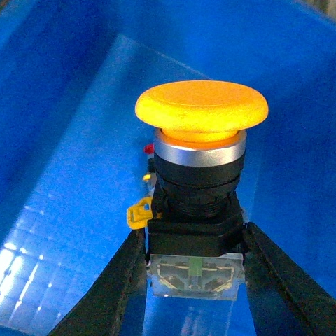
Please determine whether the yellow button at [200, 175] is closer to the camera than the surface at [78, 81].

yes

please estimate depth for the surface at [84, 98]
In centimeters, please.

38.8 centimeters

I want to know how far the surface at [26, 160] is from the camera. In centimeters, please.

32.4 centimeters

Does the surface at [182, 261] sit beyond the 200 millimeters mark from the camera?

no

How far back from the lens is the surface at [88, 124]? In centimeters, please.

37.3 centimeters

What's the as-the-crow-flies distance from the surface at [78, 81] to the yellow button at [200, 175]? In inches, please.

14.1 inches

